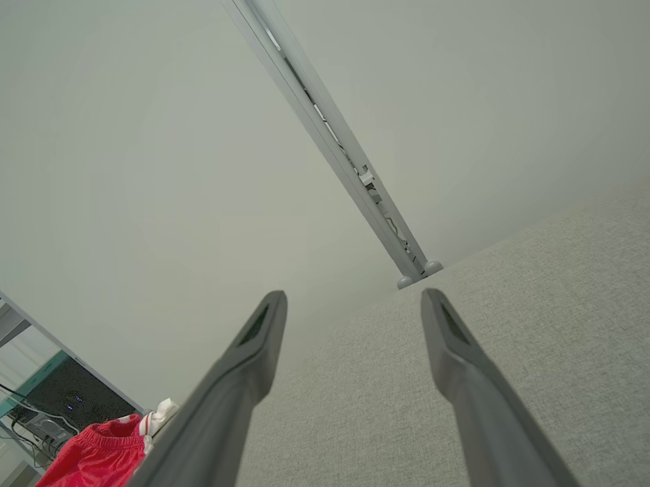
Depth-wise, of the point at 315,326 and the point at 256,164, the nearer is the point at 256,164.
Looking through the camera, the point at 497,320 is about 11.7 inches away.
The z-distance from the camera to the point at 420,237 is 28.7 inches.
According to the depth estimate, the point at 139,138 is 28.9 inches from the camera.
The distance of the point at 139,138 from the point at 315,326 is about 22.7 inches.
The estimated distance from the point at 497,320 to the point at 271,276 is 23.7 inches.
